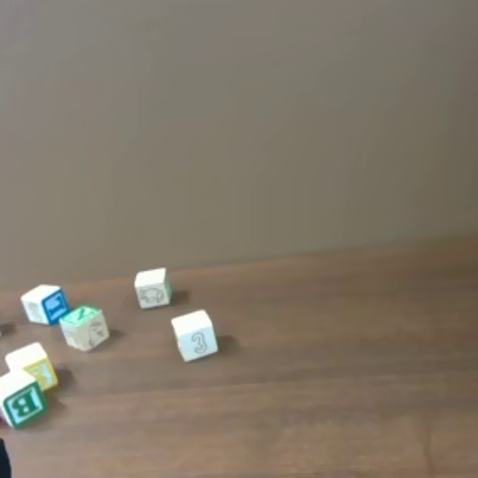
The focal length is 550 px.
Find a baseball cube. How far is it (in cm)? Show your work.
Location: (194, 327)
Edges: (188, 313), (201, 355)
Size in pixels = √((201 − 188)² + (355 − 313)²) = 44 px
Actual size ≈ 3.8 cm
Distance from the camera = focal length × actual size ÷ size in pixels = 550 × 3.8 ÷ 44 = 47.5 cm
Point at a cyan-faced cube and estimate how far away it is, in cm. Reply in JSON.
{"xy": [44, 300], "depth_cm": 56.4}
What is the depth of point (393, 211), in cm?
62.3
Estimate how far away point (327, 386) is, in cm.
41.7
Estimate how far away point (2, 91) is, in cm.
57.3
